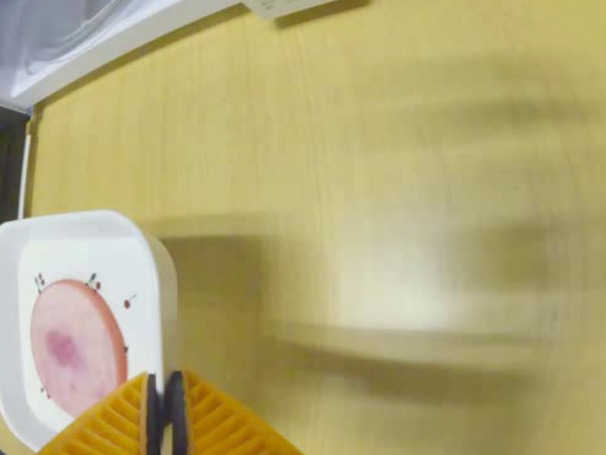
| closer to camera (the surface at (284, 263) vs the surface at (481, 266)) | The surface at (481, 266). |
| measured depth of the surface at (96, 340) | 6.1 inches. |
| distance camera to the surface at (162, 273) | 5.3 inches. |
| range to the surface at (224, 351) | 9.9 inches. |
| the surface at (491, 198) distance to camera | 7.9 inches. |
